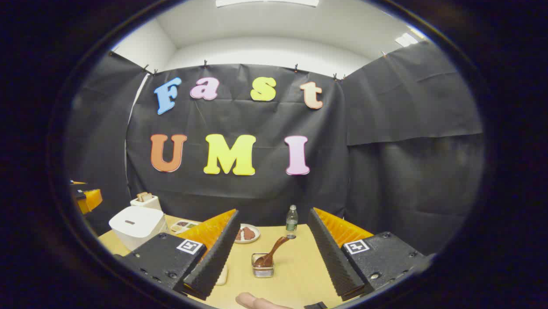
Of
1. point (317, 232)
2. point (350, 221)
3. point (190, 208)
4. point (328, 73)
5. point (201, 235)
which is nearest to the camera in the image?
point (201, 235)

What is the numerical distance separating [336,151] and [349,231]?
1.035 metres

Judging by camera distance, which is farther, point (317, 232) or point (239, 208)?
point (239, 208)

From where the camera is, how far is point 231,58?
935 millimetres

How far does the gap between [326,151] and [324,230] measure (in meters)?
0.998

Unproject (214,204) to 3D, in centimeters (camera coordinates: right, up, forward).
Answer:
(-40.3, -38.5, 84.6)

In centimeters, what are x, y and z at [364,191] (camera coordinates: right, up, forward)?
(65.1, -29.8, 82.8)

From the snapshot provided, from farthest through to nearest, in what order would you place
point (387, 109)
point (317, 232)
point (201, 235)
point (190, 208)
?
point (190, 208), point (387, 109), point (317, 232), point (201, 235)

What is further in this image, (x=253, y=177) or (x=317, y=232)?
(x=253, y=177)

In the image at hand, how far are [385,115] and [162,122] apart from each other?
5.094ft

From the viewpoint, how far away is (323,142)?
3.345ft

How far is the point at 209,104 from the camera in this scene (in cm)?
89.6

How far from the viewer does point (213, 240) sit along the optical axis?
0.264 feet

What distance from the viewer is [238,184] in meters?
0.900

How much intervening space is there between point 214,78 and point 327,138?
3.424 ft

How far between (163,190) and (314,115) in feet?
4.260

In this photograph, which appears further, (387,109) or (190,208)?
(190,208)

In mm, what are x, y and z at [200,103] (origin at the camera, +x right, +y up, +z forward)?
(-538, 422, 877)

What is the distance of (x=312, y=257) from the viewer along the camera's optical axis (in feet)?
1.473

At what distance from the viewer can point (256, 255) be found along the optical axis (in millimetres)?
401

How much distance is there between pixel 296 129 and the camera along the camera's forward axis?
99.7 cm

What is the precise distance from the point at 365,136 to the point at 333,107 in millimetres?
385

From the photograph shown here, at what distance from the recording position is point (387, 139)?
66.4 cm
